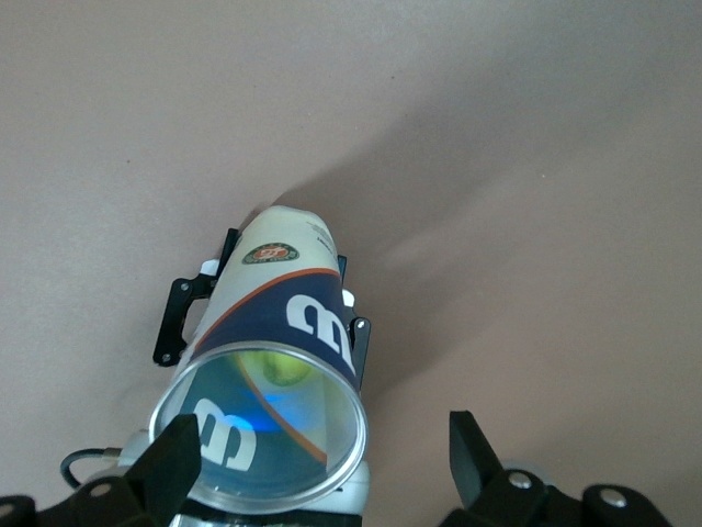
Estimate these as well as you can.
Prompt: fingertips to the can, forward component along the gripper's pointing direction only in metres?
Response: Around 0.007 m.

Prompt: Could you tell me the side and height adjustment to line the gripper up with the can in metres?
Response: 0.028 m to the left, then 0.005 m down.

